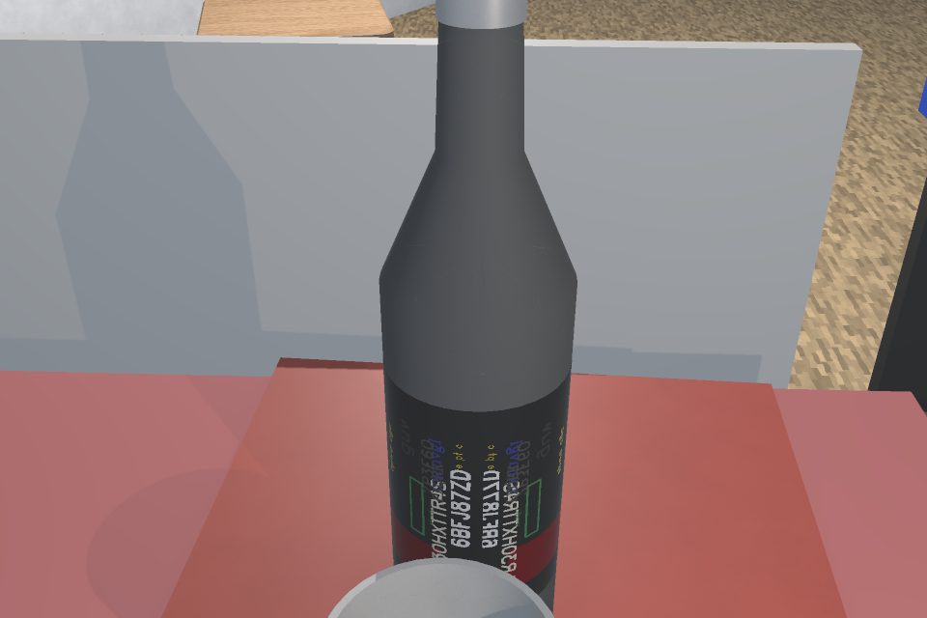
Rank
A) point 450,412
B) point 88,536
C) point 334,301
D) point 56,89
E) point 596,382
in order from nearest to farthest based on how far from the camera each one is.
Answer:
1. point 450,412
2. point 88,536
3. point 596,382
4. point 56,89
5. point 334,301

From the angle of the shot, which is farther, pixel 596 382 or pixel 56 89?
pixel 56 89

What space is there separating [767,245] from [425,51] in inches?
13.51

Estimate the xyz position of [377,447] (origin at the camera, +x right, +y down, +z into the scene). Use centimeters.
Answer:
(-5.2, 8.3, 56.2)

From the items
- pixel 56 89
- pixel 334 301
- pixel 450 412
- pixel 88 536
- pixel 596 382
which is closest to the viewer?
pixel 450 412

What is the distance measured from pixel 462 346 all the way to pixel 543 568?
130mm

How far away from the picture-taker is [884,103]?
121.54 inches

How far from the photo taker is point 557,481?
391mm

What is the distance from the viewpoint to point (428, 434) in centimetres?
35.9

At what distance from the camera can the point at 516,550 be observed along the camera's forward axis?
389 mm

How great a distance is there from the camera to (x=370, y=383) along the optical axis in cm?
61.8

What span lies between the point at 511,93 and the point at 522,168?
0.03 meters

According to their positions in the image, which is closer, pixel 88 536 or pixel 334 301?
pixel 88 536

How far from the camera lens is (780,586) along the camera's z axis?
0.47m

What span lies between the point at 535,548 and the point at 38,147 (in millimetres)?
618

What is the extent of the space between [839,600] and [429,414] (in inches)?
9.81

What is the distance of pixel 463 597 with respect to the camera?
345 millimetres

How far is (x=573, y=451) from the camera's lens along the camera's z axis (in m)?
0.56

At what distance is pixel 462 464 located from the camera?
14.20 inches

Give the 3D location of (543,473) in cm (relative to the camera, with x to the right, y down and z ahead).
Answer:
(3.2, 6.6, 37.6)

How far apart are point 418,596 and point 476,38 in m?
0.20

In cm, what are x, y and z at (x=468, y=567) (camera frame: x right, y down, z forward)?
(0.2, 9.3, 33.9)
